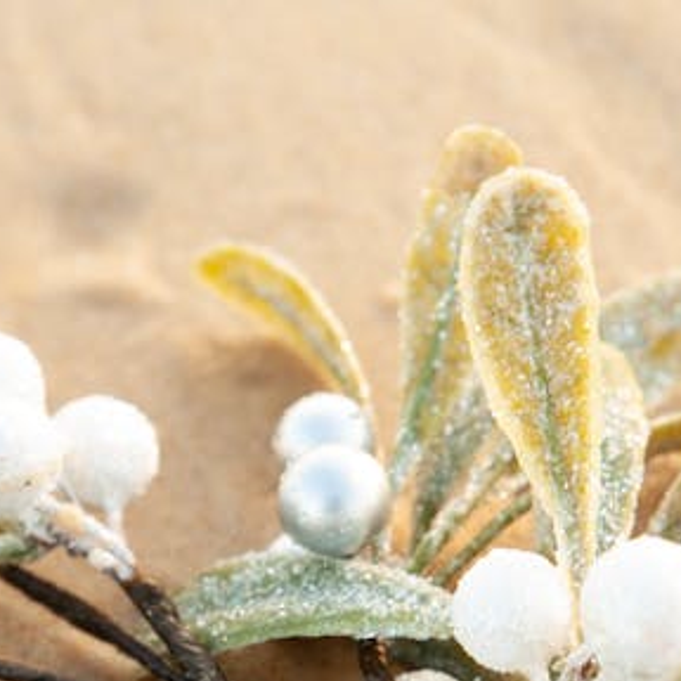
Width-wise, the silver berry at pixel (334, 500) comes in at 11 millimeters.
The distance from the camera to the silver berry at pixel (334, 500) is 269 millimeters.
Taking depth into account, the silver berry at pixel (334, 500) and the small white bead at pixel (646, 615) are 44 millimeters apart.
